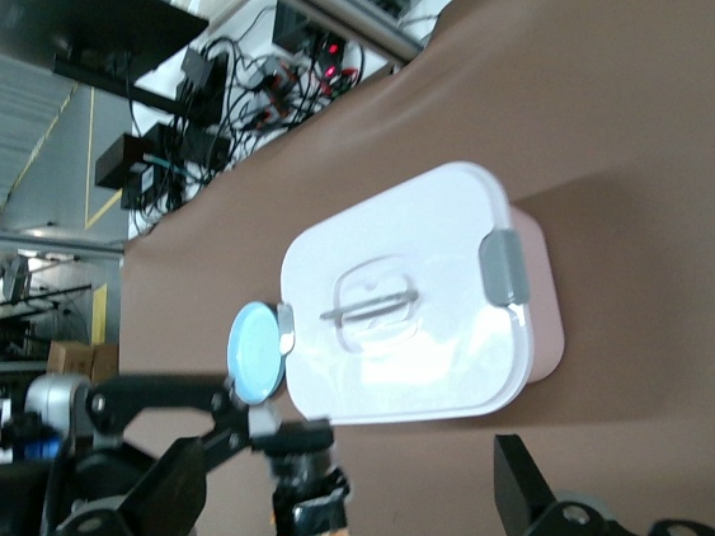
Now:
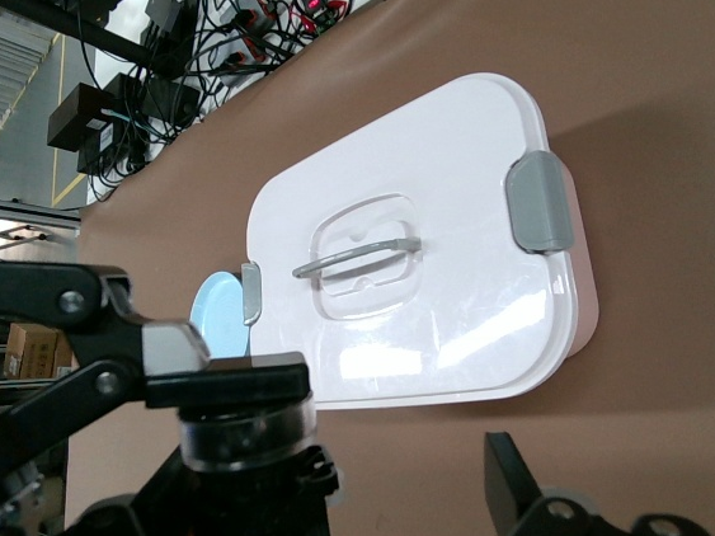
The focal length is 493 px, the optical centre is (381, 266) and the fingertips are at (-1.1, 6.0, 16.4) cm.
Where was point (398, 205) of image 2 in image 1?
[400, 262]
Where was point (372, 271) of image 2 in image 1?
[382, 314]
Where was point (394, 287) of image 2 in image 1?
[399, 328]
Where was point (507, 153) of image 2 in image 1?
[479, 229]
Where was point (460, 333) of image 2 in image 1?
[448, 364]
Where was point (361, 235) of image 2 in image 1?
[373, 285]
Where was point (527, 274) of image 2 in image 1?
[495, 322]
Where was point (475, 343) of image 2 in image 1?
[459, 373]
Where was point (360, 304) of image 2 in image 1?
[373, 340]
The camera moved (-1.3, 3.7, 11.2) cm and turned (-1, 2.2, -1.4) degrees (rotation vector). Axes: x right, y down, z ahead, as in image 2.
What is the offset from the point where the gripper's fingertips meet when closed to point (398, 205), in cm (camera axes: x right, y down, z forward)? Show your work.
Same point in image 1: (400, 262)
Lens distortion: small
Corrected for the turn = (400, 262) rotated by (1, -2.2, 1.4) degrees = (381, 254)
Parallax in y = 254 - 205 = 49 px
Pixels from centre = 254 - 266 = -12 px
Depth = (focal length · move down - pixels from centre · move ahead) / parallax = (493 · 3.7 - (-12) · 11.2) / 49 = (1824.1 - (-134.4)) / 49 = 1958.5 / 49 = 40.0 cm
Right of the camera = (x - centre x) · depth / focal length = (398 - 381) · 40.0 / 493 = 1.4 cm
Down from the camera = (y - centre y) · depth / focal length = (205 - 266) · 40.0 / 493 = -4.9 cm
Offset = (right, down, depth) - fingertips = (1.4, -4.9, 40.0) - (-1.1, 6.0, 16.4) = (2.5, -10.9, 23.6) cm
Between the fingers? no
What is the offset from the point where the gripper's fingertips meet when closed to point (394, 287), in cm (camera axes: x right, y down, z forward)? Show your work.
Same point in image 1: (399, 328)
Lens distortion: small
Corrected for the turn = (399, 328) rotated by (1, -2.2, 1.4) degrees = (379, 319)
Parallax in y = 319 - 287 = 32 px
Pixels from centre = 319 - 266 = 53 px
Depth = (focal length · move down - pixels from centre · move ahead) / parallax = (493 · 3.7 - 53 · 11.2) / 32 = (1824.1 - 593.6) / 32 = 1230.5 / 32 = 38.5 cm
Right of the camera = (x - centre x) · depth / focal length = (394 - 381) · 38.5 / 493 = 1.0 cm
Down from the camera = (y - centre y) · depth / focal length = (287 - 266) · 38.5 / 493 = 1.6 cm
Offset = (right, down, depth) - fingertips = (1.0, 1.6, 38.5) - (-1.1, 6.0, 16.4) = (2.1, -4.4, 22.1) cm
Between the fingers? no
